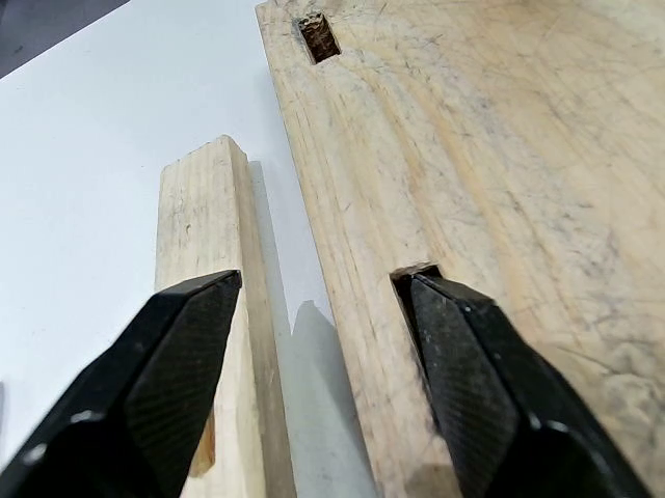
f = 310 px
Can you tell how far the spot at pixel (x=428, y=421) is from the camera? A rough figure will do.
Approximately 8 centimeters.
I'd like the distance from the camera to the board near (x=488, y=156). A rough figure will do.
11 centimeters or so.
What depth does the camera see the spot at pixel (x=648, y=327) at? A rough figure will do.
About 8 centimeters from the camera.
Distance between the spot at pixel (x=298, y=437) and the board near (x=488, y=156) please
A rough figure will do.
Approximately 12 centimeters.
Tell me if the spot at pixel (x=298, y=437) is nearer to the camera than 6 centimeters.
no
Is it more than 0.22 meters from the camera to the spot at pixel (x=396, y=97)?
no
